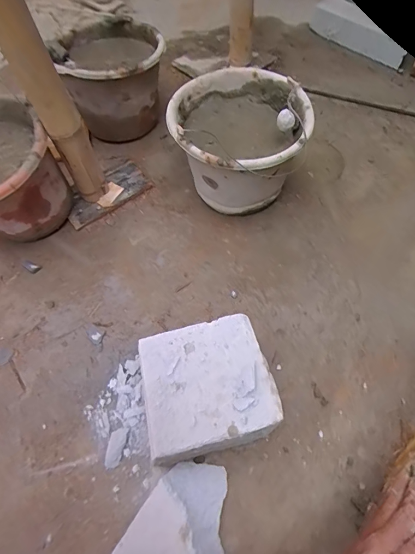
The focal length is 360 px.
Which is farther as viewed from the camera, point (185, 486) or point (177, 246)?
point (177, 246)

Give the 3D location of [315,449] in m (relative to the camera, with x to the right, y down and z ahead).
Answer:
(0.165, 0.265, 0.554)

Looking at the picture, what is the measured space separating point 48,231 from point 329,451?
0.721 m

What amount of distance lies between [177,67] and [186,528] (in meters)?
1.258

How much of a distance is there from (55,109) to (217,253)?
0.409 metres

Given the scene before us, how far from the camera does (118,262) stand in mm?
794

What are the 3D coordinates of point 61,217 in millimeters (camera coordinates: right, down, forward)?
(-332, -134, 821)

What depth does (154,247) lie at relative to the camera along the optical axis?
793 millimetres

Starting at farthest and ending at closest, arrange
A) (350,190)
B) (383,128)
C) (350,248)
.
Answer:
(383,128), (350,190), (350,248)

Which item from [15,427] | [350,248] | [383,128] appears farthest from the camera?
[383,128]

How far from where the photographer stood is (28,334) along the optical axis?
708 millimetres

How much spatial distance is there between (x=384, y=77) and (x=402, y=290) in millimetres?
749

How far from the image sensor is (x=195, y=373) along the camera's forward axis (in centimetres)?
53.3

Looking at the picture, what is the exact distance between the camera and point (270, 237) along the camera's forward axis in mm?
787

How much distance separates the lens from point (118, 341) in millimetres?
683

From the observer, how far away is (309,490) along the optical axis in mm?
527

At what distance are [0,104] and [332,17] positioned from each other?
3.381 ft

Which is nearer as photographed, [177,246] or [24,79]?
[24,79]

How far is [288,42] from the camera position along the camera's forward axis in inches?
49.09

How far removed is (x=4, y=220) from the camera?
2.408 feet

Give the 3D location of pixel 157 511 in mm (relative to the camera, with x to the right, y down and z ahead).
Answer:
(-64, 301, 464)

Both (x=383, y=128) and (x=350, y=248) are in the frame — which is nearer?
(x=350, y=248)

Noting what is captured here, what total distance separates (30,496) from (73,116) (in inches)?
25.34
